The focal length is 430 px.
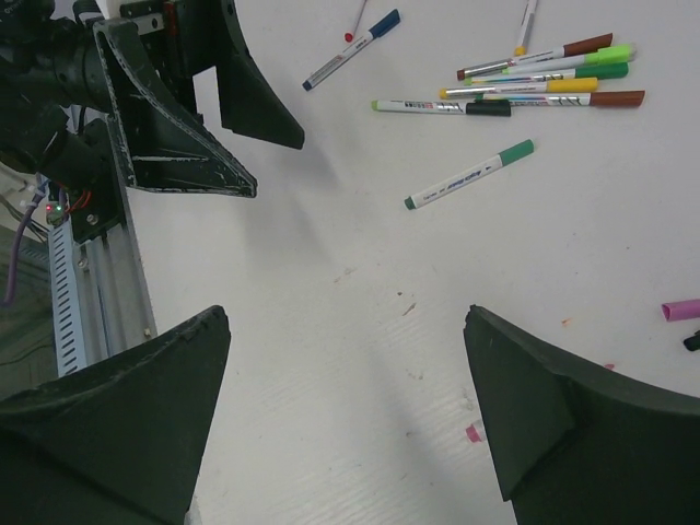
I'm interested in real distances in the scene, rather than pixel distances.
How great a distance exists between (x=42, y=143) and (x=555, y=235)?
1.734 feet

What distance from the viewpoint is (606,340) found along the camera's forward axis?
11.93 inches

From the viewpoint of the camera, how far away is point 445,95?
16.75 inches

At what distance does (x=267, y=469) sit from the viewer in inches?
13.47

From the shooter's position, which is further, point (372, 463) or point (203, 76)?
point (203, 76)

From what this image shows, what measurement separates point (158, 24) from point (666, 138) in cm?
39.7

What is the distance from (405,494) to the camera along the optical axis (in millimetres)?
305

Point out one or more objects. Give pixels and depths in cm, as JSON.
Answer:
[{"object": "blue-capped pen", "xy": [350, 49], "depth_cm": 49.3}]

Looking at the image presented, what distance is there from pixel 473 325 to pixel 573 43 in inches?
15.69

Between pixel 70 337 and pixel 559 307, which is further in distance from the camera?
pixel 70 337

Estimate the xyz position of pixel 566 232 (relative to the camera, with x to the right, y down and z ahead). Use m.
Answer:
(0.173, -0.027, 0.342)

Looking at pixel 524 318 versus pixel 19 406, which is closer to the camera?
pixel 19 406

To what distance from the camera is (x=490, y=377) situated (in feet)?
0.405

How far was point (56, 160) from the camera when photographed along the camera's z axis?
49.5 cm

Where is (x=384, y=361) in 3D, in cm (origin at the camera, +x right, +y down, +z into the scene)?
(2.7, 7.8, 34.7)

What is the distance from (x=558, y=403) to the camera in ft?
0.273

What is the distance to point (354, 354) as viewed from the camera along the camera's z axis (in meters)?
0.357

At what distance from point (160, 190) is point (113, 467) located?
0.241 meters
